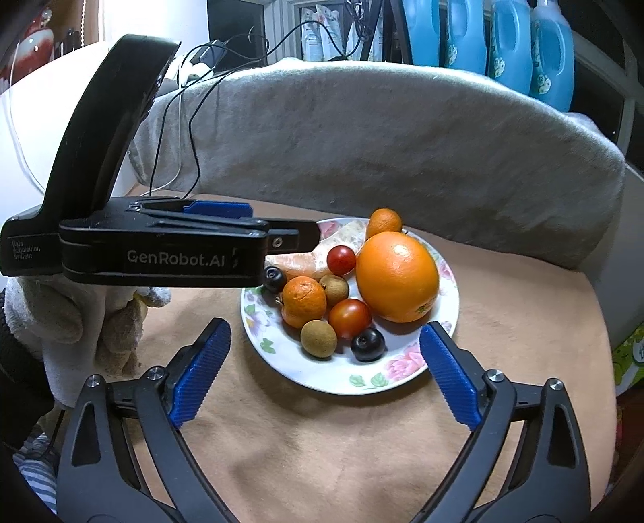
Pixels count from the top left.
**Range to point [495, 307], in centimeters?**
around 19.4 centimeters

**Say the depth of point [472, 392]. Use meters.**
around 0.062 meters

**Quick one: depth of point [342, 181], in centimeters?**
around 28.1 centimeters

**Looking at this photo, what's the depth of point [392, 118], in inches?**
around 8.3 inches

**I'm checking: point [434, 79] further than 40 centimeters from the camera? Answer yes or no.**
no

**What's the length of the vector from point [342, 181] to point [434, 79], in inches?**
around 6.2 inches

